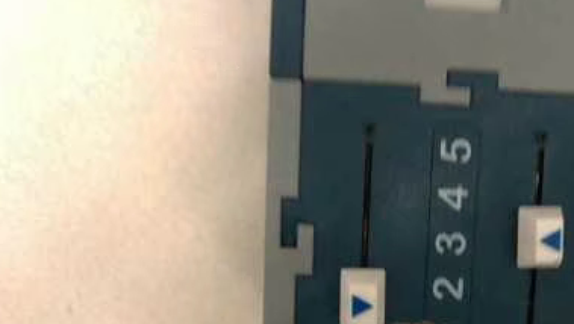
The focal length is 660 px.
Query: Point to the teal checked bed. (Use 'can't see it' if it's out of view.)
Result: can't see it
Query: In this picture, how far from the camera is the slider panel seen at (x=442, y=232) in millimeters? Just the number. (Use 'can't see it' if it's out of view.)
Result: 213
